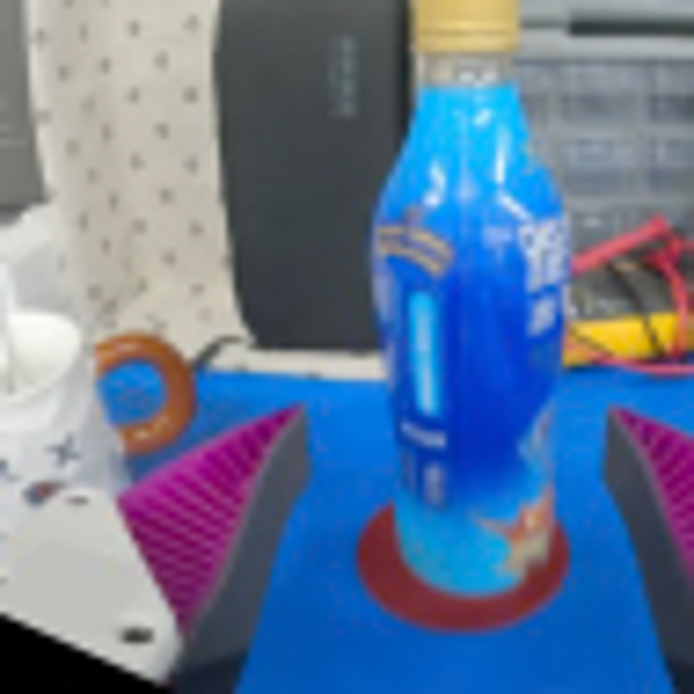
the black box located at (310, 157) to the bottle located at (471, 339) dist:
7.6 inches
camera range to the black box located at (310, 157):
13.1 inches
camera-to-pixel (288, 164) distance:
13.3 inches
